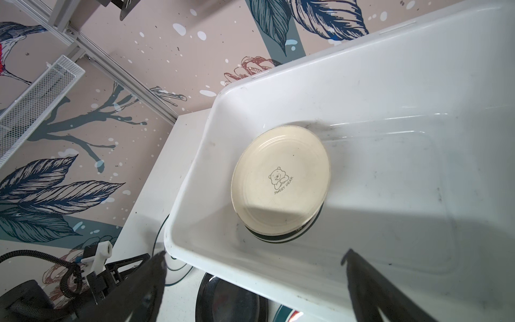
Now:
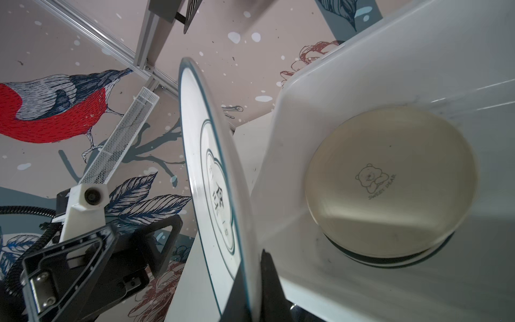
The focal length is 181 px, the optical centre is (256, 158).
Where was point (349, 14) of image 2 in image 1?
[281, 41]
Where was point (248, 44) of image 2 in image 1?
[194, 39]
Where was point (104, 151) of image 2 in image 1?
[0, 124]
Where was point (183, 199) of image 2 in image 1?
[110, 186]
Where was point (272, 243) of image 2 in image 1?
[197, 228]
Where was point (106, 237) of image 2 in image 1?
moved
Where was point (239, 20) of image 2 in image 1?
[185, 15]
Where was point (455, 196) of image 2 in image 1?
[318, 194]
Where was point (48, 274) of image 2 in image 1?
moved
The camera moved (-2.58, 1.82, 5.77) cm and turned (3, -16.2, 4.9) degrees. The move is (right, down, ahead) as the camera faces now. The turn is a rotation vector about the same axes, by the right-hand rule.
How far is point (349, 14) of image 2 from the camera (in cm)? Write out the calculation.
In image 1: (281, 41)
Lens distortion: small, but non-square pixels can throw off triangulation
Depth: about 35.6 cm
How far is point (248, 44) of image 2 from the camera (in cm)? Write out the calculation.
In image 1: (194, 39)
Lens distortion: small, but non-square pixels can throw off triangulation
Depth: about 47.8 cm
